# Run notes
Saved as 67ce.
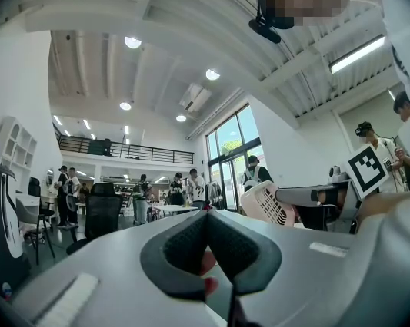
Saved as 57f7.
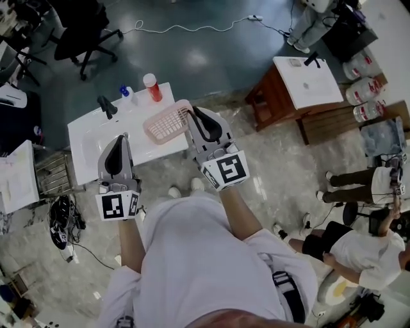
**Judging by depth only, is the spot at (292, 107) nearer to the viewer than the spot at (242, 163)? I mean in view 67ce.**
yes

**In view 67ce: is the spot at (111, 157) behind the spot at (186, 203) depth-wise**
yes

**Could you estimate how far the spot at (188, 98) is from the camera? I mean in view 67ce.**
4.56 m

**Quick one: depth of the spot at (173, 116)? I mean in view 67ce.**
6.83 m

